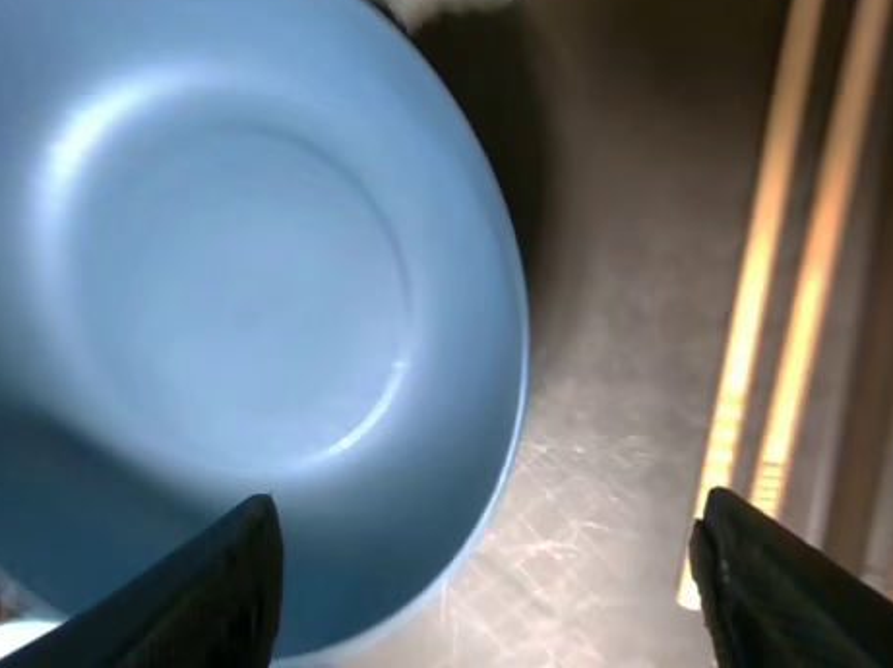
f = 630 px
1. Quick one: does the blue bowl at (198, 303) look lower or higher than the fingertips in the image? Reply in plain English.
The blue bowl at (198, 303) is higher in the image.
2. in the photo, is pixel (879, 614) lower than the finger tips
Yes.
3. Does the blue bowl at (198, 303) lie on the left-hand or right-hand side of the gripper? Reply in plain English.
Measured against the claw, the blue bowl lies left.
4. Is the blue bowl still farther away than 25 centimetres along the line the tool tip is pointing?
No.
